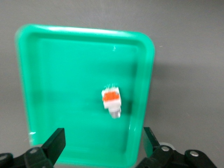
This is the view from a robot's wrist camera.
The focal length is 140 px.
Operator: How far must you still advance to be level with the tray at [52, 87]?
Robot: 15.6 centimeters
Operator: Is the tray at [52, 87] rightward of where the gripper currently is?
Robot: nope
